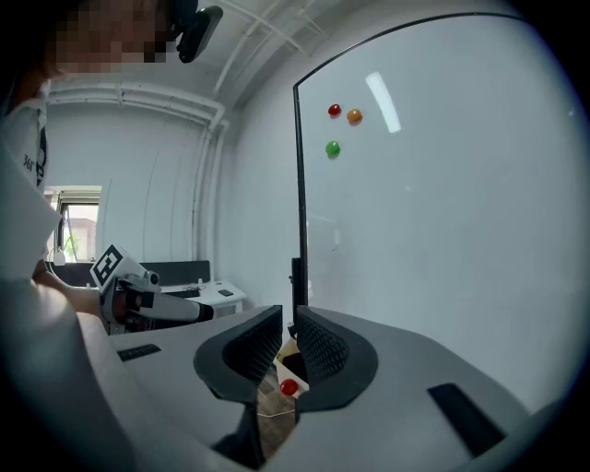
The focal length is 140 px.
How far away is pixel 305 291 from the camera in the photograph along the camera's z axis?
30.1 cm

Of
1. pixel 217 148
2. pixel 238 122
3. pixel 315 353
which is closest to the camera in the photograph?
pixel 315 353

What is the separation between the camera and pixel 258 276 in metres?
1.135

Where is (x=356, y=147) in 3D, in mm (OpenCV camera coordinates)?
(116, -164, 216)

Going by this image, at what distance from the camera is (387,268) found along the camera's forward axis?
7.23 inches

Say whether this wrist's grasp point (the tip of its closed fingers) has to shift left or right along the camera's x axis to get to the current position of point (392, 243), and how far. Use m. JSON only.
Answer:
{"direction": "right", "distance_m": 0.154}

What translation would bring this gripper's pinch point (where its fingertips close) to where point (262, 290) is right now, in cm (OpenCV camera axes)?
(-24.9, 39.3, 98.9)

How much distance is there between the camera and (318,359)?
0.072 meters

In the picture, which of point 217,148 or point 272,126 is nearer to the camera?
point 272,126

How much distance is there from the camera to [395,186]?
17.4 cm

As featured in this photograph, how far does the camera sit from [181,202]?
1.273 m

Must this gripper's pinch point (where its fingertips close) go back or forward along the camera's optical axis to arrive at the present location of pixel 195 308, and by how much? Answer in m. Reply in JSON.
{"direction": "forward", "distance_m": 0.025}

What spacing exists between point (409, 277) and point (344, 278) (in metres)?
0.108

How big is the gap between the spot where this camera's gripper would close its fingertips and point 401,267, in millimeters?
176

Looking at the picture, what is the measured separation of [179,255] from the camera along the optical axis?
1.241 m

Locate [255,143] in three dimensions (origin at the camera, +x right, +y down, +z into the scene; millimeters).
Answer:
(-397, -1002, 1290)

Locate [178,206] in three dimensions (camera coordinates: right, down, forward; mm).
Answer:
(-1264, -343, 1255)

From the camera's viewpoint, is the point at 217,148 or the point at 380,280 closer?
the point at 380,280

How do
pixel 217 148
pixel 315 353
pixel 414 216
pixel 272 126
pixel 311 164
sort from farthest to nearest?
pixel 217 148, pixel 272 126, pixel 311 164, pixel 414 216, pixel 315 353

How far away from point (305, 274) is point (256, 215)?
0.980 meters

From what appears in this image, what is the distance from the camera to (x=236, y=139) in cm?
173.1

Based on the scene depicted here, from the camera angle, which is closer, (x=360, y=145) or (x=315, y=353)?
(x=315, y=353)

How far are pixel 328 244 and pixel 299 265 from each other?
0.088 metres

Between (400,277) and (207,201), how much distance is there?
1.818 m

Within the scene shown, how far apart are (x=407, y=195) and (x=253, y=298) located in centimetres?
131.7

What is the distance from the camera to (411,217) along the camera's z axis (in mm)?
160

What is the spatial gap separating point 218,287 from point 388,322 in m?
1.426
